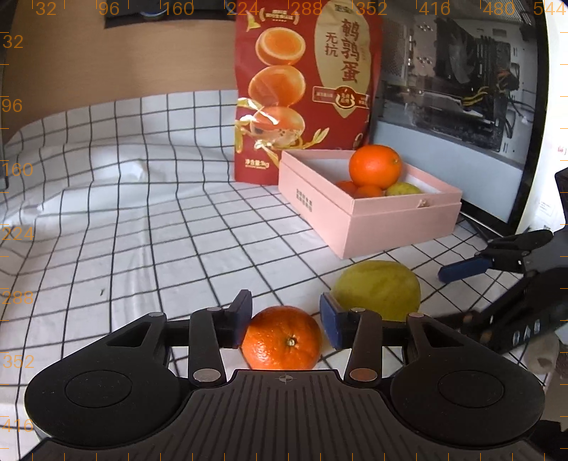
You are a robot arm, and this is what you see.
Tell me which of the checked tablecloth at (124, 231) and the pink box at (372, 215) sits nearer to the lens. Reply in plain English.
Comparing the checked tablecloth at (124, 231) and the pink box at (372, 215), the smaller distance from the camera belongs to the pink box.
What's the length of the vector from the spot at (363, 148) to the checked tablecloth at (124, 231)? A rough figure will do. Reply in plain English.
The direct distance between the spot at (363, 148) and the checked tablecloth at (124, 231) works out to 342 mm.
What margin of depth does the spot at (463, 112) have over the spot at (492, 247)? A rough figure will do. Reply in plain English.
From the viewpoint, the spot at (463, 112) is farther than the spot at (492, 247) by approximately 160 mm.
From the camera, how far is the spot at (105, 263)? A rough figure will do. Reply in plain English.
From the lens, the spot at (105, 263) is about 238 mm away.
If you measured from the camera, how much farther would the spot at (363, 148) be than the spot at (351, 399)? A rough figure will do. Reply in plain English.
The offset in depth of the spot at (363, 148) relative to the spot at (351, 399) is 300 mm.
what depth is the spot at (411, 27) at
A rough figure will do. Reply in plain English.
From the viewpoint of this photo, the spot at (411, 27) is 341 mm away.
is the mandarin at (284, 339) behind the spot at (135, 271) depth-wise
nope
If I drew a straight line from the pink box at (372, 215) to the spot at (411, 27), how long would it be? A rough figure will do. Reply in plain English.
The spot at (411, 27) lies at a distance from the pink box at (372, 215) of about 410 mm.
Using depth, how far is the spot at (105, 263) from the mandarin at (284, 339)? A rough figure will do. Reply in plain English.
The straight-line distance between the spot at (105, 263) and the mandarin at (284, 339) is 225 mm.
